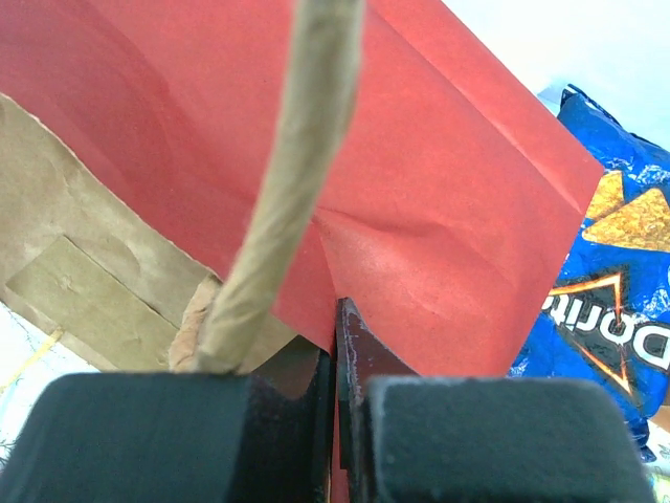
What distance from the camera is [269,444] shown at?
0.123 feet

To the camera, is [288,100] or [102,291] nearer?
[288,100]

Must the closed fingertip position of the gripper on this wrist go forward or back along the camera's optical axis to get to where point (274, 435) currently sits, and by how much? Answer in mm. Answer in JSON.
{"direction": "back", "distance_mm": 110}

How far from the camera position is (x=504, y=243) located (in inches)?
7.79

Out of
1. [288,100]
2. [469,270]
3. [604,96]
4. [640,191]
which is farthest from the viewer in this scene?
[604,96]

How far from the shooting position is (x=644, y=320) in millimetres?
323

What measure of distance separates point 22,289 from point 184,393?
0.808 ft

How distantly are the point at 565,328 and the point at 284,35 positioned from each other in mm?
308

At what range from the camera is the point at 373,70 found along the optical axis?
186 mm

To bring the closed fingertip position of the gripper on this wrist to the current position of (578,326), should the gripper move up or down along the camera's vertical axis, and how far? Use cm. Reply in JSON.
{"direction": "down", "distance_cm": 3.9}

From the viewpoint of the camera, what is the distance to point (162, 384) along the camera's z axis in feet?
0.113

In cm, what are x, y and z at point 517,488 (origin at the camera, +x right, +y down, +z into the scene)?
(1.3, 1.7, 2.9)

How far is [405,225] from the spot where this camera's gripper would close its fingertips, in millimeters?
54

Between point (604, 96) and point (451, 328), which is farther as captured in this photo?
point (604, 96)

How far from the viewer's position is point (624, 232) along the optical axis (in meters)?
0.348

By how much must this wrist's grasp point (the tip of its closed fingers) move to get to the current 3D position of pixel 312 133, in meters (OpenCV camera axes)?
(-0.010, -0.067, 0.013)

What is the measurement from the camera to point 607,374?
12.30 inches

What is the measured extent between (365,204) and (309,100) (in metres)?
0.048

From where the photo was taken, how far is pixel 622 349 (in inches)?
12.56

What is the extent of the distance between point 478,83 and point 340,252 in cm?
11.9

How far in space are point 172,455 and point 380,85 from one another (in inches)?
7.28

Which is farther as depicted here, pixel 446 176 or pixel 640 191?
pixel 640 191

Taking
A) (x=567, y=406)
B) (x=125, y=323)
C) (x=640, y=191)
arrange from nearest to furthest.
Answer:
(x=567, y=406) < (x=125, y=323) < (x=640, y=191)

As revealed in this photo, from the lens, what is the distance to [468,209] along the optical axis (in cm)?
19.7

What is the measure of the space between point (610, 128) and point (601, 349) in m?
0.201

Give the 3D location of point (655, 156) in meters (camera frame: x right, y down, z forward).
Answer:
(0.284, -0.089, 0.362)

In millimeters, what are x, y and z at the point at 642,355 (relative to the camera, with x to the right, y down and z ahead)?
(235, 77, 313)
